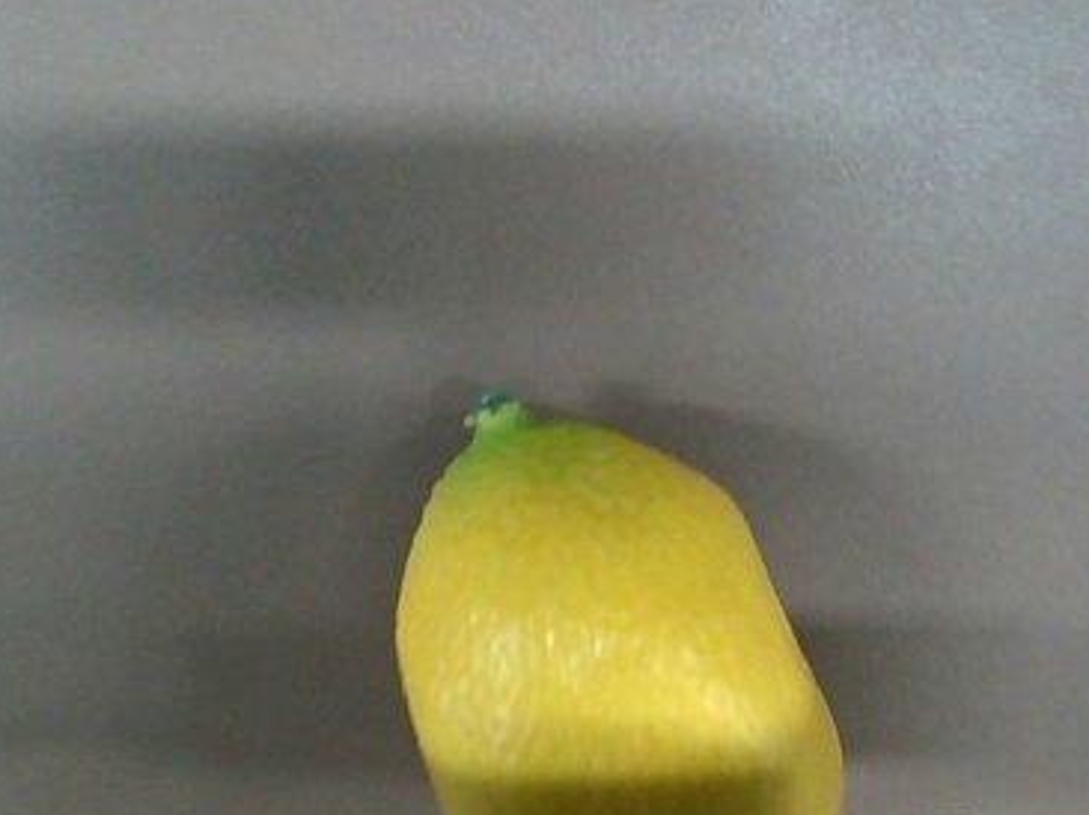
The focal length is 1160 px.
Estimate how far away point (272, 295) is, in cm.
19.8
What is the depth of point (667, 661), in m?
0.161
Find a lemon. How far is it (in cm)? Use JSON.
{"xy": [620, 709], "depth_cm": 15.8}
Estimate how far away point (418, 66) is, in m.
0.188
